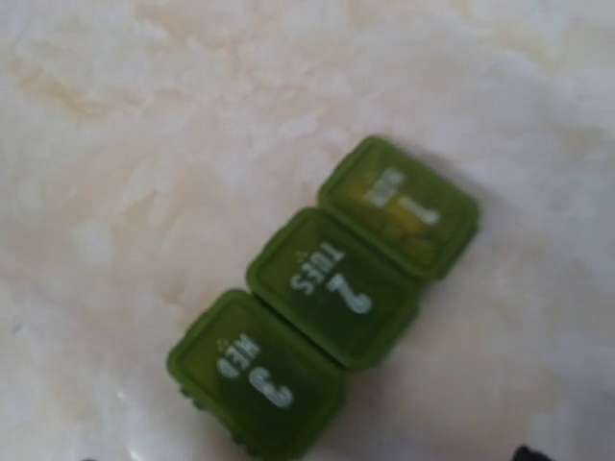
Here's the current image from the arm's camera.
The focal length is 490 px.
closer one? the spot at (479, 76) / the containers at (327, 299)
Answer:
The containers at (327, 299)
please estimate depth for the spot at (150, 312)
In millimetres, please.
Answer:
146 millimetres
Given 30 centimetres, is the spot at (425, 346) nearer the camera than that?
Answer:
Yep
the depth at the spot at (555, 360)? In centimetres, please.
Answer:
13.7 centimetres
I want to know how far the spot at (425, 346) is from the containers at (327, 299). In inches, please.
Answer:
1.6 inches
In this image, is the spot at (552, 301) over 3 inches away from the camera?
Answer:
Yep
